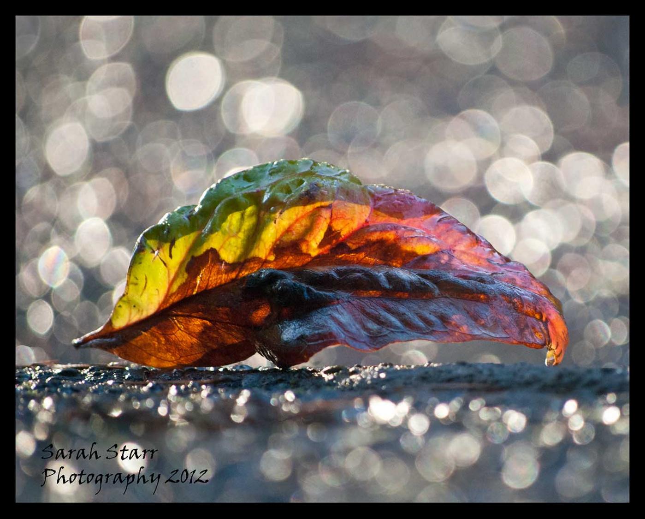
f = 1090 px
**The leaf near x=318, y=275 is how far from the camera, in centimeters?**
approximately 15.9 centimeters

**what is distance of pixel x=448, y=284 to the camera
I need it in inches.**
approximately 6.2 inches

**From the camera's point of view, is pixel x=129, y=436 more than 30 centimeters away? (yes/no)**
no

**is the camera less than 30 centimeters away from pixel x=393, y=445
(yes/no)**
yes

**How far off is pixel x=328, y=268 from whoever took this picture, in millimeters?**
approximately 161 millimeters

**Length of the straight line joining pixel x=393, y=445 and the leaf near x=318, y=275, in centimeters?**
approximately 3.9 centimeters

